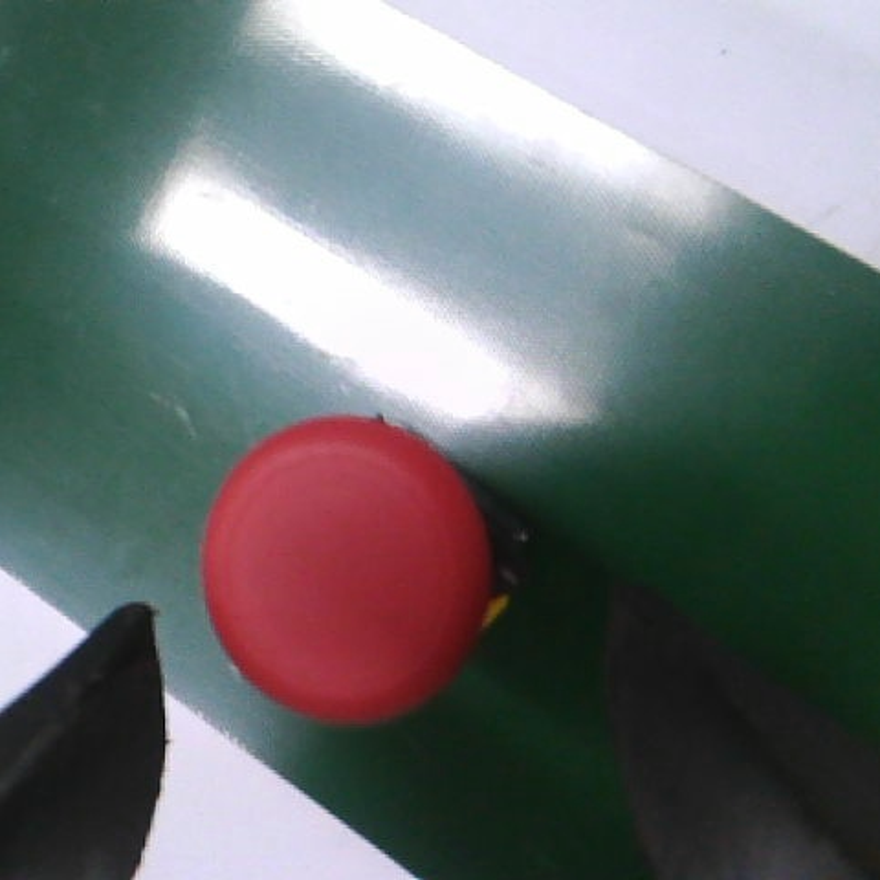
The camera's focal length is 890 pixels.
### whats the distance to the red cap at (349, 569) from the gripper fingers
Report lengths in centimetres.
~1.3 cm.

